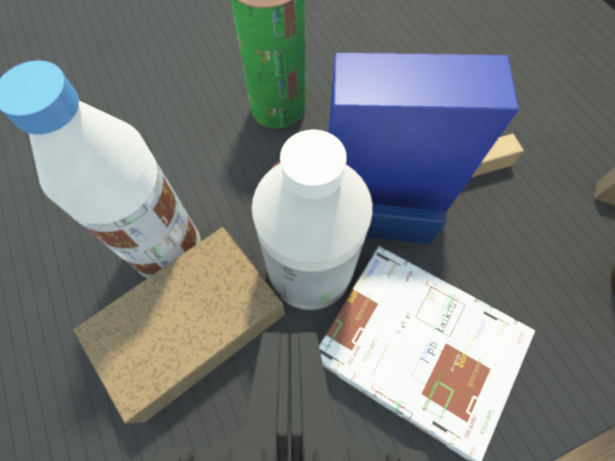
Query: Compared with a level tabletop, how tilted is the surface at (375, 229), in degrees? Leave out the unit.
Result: 90
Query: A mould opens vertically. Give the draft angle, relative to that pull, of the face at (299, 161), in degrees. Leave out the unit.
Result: 90
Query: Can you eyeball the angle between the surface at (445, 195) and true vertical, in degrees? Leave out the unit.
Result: 0
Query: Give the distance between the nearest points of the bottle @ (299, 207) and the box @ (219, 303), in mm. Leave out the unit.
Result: 5
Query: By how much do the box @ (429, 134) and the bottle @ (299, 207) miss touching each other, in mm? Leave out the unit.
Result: 19
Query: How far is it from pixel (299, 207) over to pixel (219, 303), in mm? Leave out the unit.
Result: 119
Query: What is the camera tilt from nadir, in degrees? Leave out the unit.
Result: 24
